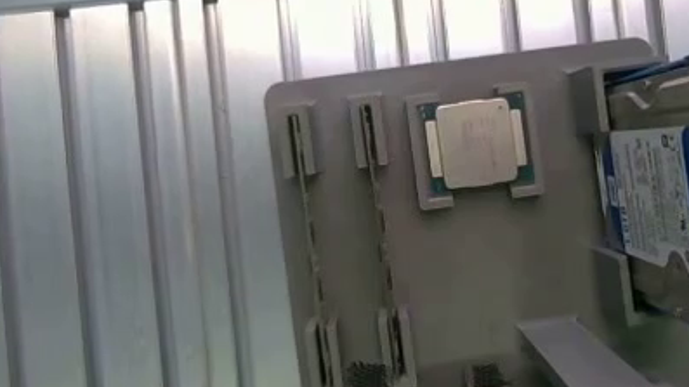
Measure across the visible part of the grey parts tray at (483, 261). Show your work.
Physical size ≈ 15.6 cm
Edge pixels: (459, 62), (496, 358)
Apparent size = √((496 - 459)² + (358 - 62)²) = 298 px
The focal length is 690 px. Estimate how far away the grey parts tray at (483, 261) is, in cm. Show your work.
Depth = focal length · physical size / apparent size = 690 · 15.6 / 298 = 36.1 cm
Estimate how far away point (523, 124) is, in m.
0.352
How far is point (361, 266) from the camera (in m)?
0.355
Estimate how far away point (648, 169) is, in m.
0.290
